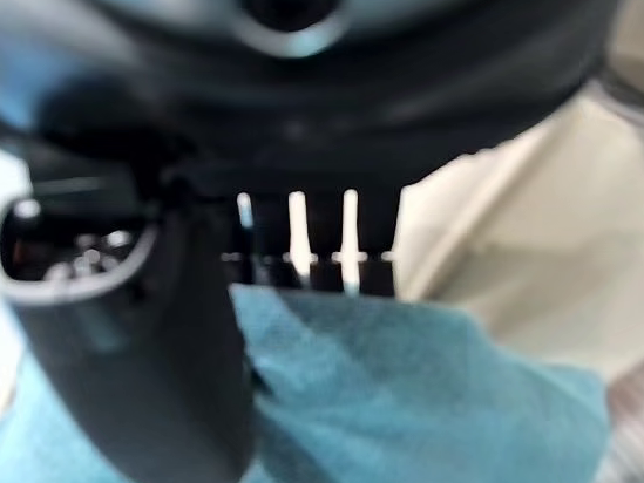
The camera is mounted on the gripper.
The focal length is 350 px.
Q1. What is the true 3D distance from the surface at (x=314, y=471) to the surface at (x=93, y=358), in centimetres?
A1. ~8.0 cm

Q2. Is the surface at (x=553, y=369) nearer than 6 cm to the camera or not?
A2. No

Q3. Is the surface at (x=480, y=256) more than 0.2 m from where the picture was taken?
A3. Yes

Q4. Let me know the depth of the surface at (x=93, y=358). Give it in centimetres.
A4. ~6.0 cm

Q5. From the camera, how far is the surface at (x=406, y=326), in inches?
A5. ~4.2 in

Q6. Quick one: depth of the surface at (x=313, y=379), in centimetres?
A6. ~10.0 cm

